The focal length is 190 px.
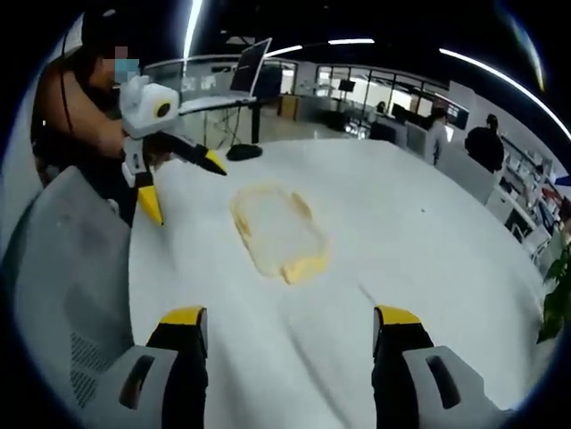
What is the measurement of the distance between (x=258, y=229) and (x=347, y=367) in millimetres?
224

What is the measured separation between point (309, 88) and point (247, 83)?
17.844 feet

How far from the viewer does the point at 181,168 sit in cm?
42.8

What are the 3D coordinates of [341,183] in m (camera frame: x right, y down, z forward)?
(0.125, -0.085, 0.431)

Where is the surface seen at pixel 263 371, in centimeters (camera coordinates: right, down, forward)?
(-2.4, 14.5, 13.6)

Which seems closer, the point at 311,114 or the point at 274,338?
the point at 274,338

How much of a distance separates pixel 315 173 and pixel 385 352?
0.429m

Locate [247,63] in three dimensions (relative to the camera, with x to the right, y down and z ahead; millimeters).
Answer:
(-166, -635, 557)

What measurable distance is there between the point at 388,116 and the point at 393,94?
1176mm

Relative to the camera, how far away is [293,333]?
0.171 meters

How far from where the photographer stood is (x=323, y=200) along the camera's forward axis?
1.199ft

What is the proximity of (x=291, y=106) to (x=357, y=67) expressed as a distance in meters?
2.528

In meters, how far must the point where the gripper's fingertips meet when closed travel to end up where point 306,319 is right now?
0.078

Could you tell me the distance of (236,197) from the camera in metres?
0.342

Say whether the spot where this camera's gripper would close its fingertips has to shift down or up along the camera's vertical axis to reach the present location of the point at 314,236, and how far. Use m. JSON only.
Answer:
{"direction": "up", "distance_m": 0.030}

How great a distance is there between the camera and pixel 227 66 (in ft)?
12.801

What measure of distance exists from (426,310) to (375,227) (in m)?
0.174

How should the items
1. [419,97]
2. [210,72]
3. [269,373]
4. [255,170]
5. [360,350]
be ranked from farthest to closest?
1. [210,72]
2. [419,97]
3. [255,170]
4. [360,350]
5. [269,373]

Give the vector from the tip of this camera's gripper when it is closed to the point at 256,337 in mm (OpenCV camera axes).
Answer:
(-44, 65, 36)

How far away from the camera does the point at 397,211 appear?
1.213 feet

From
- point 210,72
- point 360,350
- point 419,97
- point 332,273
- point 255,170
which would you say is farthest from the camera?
point 210,72

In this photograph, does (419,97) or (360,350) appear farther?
(419,97)

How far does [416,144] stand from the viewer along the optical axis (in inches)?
61.09

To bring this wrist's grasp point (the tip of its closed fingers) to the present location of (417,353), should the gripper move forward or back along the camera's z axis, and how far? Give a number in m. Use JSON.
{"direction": "back", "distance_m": 0.076}

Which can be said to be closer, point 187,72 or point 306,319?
point 306,319

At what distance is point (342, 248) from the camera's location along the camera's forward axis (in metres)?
0.272

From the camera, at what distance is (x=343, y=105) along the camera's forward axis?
14.195 feet
